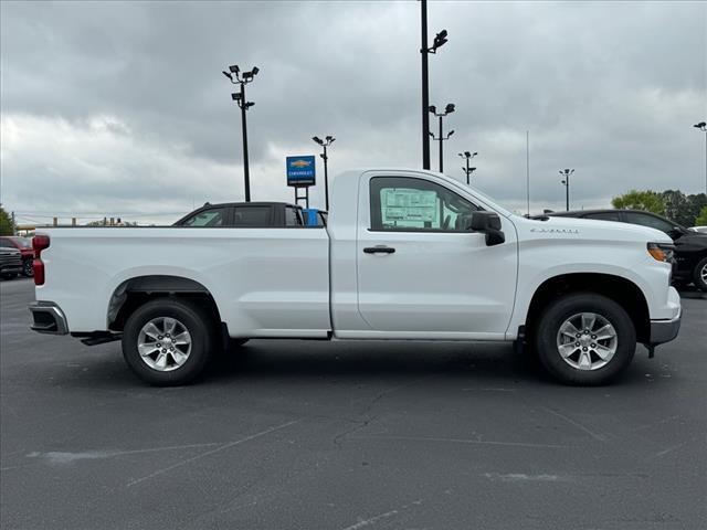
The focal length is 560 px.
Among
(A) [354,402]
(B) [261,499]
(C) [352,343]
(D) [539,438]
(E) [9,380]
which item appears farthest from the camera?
(C) [352,343]

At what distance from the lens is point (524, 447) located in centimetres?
385

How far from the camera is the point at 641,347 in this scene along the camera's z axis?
702cm

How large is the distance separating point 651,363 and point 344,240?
3637mm

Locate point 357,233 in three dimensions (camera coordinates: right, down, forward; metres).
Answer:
(0.04, -0.30, 5.34)

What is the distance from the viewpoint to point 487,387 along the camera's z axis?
5.34 meters

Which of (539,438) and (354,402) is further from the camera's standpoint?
(354,402)

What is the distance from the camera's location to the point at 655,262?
5148 millimetres

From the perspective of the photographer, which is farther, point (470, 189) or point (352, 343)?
point (352, 343)

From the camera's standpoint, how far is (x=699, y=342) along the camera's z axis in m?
7.08

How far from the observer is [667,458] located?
3633 millimetres

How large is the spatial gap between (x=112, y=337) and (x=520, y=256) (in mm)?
4159

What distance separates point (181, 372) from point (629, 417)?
3.98 meters

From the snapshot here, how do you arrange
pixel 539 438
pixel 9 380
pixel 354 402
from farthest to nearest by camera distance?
pixel 9 380 → pixel 354 402 → pixel 539 438

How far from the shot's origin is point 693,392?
5.03 m

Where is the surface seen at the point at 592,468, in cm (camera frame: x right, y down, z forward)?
(149, 127, 351)

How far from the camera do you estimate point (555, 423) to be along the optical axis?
430 centimetres

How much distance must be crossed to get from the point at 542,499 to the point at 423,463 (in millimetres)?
781

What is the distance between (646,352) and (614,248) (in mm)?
2209

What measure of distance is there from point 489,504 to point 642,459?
1230mm

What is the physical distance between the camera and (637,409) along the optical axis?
15.1 feet

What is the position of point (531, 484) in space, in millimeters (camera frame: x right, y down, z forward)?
(1047, 1287, 3312)
